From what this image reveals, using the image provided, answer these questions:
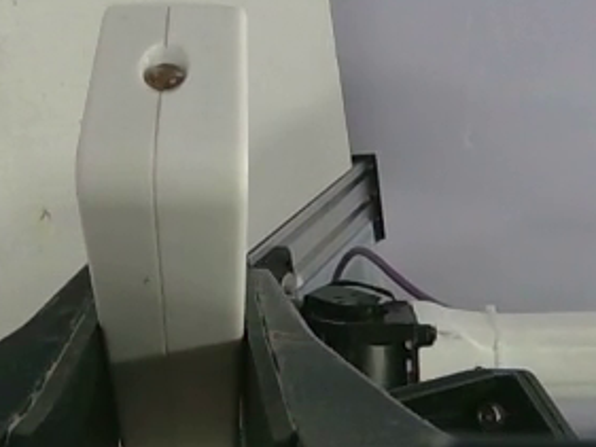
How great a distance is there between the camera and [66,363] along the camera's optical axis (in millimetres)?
95

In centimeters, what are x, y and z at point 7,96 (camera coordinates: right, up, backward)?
(-15.1, 6.6, -42.0)

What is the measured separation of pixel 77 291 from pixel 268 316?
3.1 cm

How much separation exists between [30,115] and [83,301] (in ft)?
1.132

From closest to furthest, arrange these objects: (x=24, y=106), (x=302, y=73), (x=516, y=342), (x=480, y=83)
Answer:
(x=24, y=106)
(x=516, y=342)
(x=302, y=73)
(x=480, y=83)

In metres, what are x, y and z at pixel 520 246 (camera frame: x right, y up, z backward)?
(0.213, -0.022, -0.833)

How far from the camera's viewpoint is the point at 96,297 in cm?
10.5

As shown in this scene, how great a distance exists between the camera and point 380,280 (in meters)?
0.908

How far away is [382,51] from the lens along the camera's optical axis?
0.812 metres

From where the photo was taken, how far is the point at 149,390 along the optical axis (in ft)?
0.398

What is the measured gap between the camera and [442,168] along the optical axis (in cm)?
83.5

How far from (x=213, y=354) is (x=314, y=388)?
0.093ft

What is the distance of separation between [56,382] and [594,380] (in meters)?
0.488

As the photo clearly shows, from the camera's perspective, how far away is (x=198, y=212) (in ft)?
0.311

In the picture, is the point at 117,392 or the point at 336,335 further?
the point at 336,335

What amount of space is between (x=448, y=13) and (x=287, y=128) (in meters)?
0.197

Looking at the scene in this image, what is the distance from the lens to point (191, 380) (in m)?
0.120

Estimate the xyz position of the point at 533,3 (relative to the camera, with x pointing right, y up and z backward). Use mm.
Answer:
(204, 192, -740)

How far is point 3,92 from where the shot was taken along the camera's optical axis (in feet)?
1.371

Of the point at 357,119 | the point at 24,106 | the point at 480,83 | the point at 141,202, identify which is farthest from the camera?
the point at 357,119

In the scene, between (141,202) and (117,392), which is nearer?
(141,202)

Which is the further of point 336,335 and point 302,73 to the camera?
point 302,73

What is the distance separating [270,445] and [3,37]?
0.386m
